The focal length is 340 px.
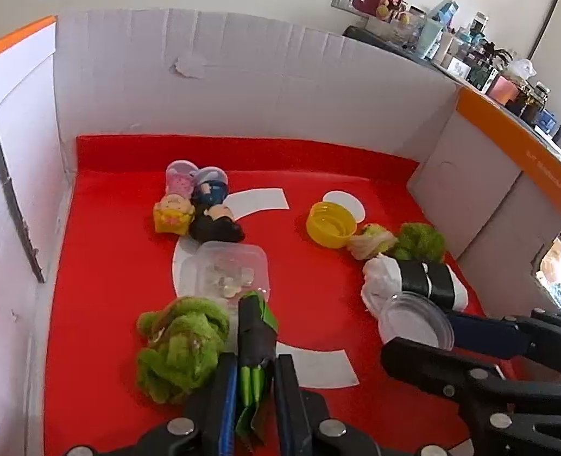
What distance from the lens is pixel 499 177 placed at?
0.192 m

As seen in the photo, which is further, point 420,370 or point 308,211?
point 308,211

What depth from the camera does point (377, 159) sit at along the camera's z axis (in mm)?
251

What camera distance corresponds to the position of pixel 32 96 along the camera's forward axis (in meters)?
0.112

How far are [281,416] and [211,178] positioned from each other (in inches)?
5.33

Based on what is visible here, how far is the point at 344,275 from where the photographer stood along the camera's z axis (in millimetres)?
183

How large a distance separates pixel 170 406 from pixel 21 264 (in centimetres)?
8.9

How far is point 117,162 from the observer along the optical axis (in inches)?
7.43

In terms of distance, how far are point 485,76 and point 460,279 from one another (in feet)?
4.061

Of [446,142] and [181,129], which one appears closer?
[181,129]

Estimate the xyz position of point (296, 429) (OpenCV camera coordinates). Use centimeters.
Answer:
(0.5, 5.0, 7.3)

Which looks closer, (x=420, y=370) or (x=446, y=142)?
(x=420, y=370)

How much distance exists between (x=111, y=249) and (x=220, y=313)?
78 millimetres

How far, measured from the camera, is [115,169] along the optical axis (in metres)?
0.191

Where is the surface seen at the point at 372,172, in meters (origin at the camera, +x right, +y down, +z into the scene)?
(0.074, -0.046, 0.258)

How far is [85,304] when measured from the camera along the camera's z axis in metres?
0.128

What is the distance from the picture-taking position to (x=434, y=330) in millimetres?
153

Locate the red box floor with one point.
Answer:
[103, 316]

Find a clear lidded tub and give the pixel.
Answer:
[232,272]
